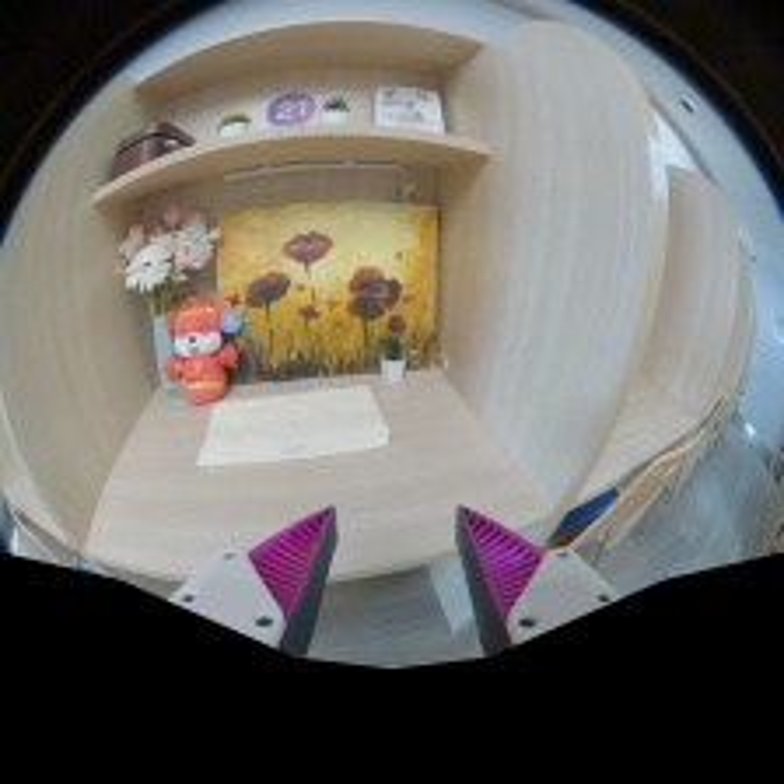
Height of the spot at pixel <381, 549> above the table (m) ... 0.00
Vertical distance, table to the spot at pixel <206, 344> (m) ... 0.13
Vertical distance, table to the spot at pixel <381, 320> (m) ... 0.12
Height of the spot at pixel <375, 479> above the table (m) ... 0.00
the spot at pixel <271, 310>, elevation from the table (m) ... 0.16
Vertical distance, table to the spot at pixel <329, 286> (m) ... 0.20
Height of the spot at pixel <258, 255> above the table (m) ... 0.28
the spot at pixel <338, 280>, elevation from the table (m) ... 0.22
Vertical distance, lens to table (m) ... 0.35
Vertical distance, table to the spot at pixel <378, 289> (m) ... 0.19
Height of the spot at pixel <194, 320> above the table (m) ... 0.18
